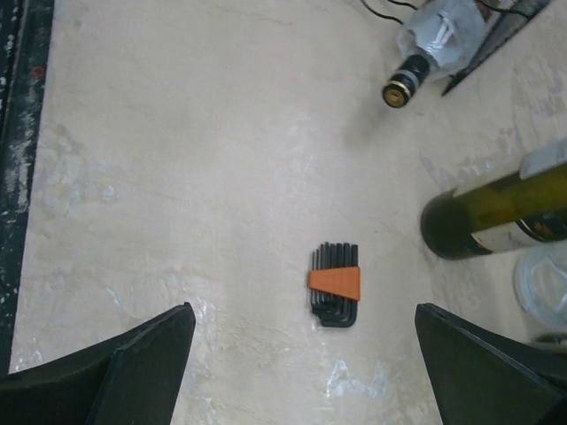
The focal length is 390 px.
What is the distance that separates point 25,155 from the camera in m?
0.314

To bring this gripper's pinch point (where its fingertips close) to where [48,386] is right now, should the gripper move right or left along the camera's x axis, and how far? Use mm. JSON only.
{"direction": "left", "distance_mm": 48}

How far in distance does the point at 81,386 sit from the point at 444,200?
35.9 cm

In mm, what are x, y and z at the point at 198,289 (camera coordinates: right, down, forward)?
(-69, 63, 321)

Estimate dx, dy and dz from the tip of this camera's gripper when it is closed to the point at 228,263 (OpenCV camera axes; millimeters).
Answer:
(-55, 6, 188)

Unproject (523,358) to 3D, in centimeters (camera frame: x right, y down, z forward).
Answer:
(5.2, 3.2, 7.9)

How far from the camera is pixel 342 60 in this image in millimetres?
424

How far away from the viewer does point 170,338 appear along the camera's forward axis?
4.76 inches

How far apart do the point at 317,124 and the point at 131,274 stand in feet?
0.734

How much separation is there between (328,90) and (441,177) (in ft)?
0.522

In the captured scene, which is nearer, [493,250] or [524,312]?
[493,250]

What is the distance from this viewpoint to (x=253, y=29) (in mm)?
402

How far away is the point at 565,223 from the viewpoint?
0.841 feet

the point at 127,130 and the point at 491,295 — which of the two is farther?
the point at 491,295

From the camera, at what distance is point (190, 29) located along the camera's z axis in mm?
381

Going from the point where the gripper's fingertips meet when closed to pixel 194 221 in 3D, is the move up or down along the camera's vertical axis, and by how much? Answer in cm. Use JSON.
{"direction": "up", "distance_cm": 3.0}

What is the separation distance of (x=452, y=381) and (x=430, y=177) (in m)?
0.344

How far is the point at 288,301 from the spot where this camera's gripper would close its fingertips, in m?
0.197

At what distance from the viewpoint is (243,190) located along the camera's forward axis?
1.162 feet

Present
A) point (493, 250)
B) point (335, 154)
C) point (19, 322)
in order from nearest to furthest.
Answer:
point (19, 322) < point (493, 250) < point (335, 154)

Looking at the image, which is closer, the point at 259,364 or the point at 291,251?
the point at 259,364

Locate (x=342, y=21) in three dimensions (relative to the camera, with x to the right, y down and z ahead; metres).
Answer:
(0.068, -0.219, 0.439)

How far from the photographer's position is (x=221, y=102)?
37.0 cm

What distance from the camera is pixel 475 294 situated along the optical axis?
0.396 metres

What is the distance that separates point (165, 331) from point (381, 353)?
28.2cm

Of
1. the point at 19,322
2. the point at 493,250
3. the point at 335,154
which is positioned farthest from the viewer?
the point at 335,154

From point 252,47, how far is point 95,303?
279 mm
